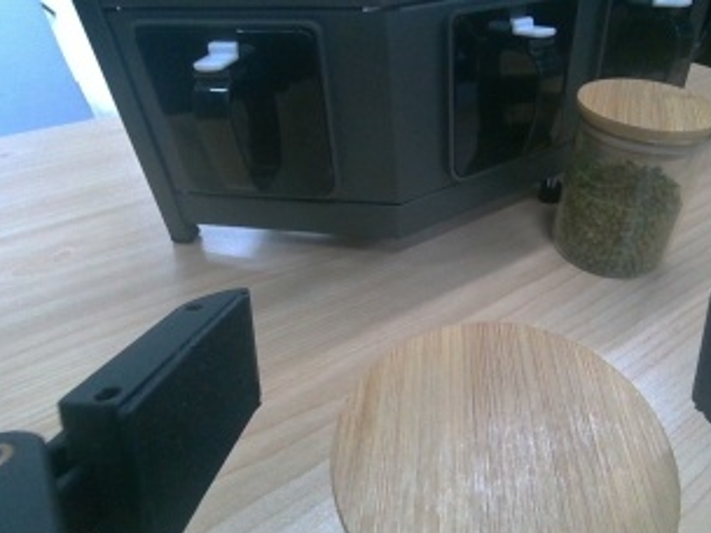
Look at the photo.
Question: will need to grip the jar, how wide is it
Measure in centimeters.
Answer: about 5.6 cm

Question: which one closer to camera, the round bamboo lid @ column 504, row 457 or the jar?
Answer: the round bamboo lid

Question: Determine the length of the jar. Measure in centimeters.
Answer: about 10.1 cm

